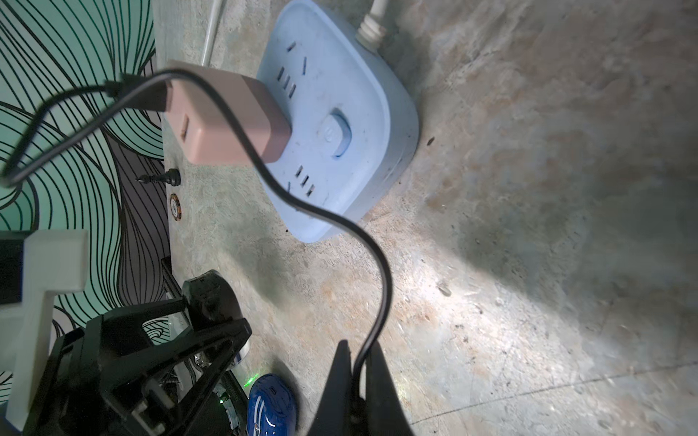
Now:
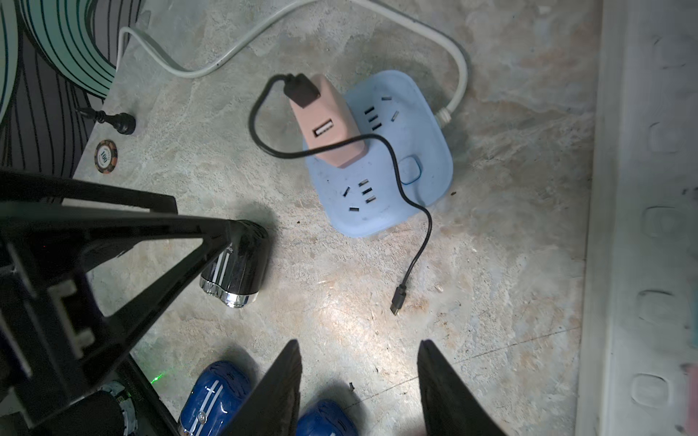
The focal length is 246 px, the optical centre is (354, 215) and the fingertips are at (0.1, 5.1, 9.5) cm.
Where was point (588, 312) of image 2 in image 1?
out of view
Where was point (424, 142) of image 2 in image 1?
[343, 84]
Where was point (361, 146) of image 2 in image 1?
[267, 127]
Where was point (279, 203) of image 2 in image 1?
[269, 214]
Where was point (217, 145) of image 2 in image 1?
[220, 172]
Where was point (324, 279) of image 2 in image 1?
[322, 290]
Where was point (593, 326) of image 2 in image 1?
out of view
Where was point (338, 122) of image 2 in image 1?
[193, 115]
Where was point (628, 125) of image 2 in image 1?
out of view
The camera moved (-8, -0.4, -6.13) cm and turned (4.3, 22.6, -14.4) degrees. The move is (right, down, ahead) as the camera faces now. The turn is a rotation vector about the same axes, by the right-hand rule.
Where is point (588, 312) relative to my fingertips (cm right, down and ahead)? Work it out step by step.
Match in image 1: out of view, so can't triangulate
Depth ≈ 15.0 cm
Right of the camera ≈ 14.3 cm
Down from the camera ≈ 5.6 cm
Offset = (right, down, depth) - fingertips = (14.3, 5.6, 15.0) - (0.1, 5.1, 9.5) = (14.2, 0.5, 5.5) cm
Would the fingertips close on that exact spot? no
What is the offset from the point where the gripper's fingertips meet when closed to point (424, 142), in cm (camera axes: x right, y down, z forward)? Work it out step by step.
Match in image 1: (343, 84)
Lens distortion: small
With the camera's turn undone = (343, 84) rotated by (-4.3, -22.6, 14.4) degrees = (276, 87)
Parallax in x = 276 - 424 = -148 px
Pixels from centre = 276 - 354 = -78 px
Depth = (focal length × move right - pixels from centre × move ahead) / parallax = (246 × (-8) - (-78) × (-6.13)) / (-148) = (-1968 - 478.14) / (-148) = -2446.14 / (-148) = 16.5 cm
Right of the camera ≈ 4.7 cm
Down from the camera ≈ -4.6 cm
Offset = (right, down, depth) - fingertips = (4.7, -4.6, 16.5) - (0.1, 5.1, 9.5) = (4.6, -9.7, 7.0) cm
Would the fingertips close on that exact spot? no
